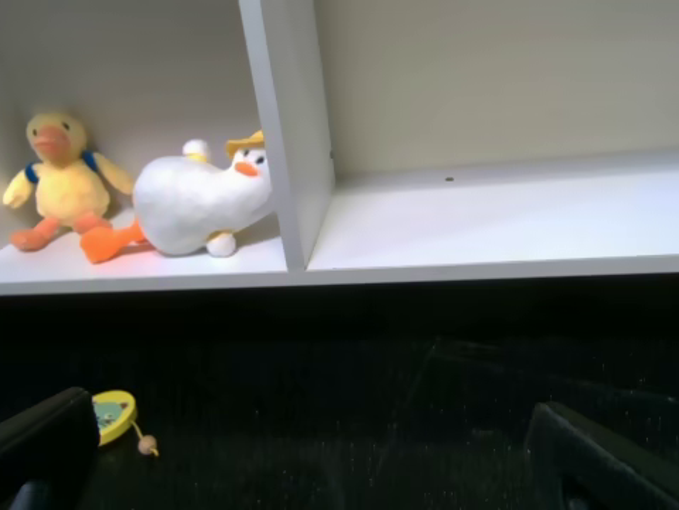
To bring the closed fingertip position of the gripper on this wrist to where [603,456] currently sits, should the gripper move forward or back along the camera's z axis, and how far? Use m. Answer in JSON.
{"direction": "back", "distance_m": 0.024}

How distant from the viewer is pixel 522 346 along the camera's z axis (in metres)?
0.356

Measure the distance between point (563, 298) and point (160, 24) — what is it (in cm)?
42.5

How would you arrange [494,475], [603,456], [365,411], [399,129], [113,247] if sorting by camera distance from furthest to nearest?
[399,129]
[113,247]
[365,411]
[494,475]
[603,456]

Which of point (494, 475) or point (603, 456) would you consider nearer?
point (603, 456)

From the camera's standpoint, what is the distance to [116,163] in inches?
18.36

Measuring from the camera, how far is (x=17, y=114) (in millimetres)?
447

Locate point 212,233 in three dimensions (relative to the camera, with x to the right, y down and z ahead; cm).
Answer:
(-9.6, -1.7, 34.5)

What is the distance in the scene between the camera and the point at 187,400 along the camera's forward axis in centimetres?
34.3

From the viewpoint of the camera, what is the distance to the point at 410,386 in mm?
332

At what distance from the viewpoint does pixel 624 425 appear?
11.19 inches

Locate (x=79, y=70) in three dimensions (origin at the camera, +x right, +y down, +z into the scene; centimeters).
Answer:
(-24.7, -17.6, 42.7)

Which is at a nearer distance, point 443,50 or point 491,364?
point 491,364

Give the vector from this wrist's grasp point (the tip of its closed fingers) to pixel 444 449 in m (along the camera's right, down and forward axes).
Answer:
(0.068, 0.086, 0.183)

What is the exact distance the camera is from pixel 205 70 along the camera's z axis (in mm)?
421

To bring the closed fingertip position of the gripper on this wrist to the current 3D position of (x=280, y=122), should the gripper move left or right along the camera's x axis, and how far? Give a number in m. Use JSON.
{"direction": "left", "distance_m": 0.031}

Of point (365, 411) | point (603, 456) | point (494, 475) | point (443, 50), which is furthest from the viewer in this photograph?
point (443, 50)

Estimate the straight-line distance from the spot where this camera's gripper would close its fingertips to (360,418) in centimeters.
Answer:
22.6

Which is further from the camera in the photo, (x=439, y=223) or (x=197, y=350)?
(x=197, y=350)

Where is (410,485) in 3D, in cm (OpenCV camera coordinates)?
(4.1, 13.1, 26.4)

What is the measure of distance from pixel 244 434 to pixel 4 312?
0.367 m

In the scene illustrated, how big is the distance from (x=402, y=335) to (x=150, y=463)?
208 mm

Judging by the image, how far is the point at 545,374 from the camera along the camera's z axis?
1.077 ft

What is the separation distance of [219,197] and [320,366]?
149 millimetres

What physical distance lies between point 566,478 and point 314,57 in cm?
37.8

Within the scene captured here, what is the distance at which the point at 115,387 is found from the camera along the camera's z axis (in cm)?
36.5
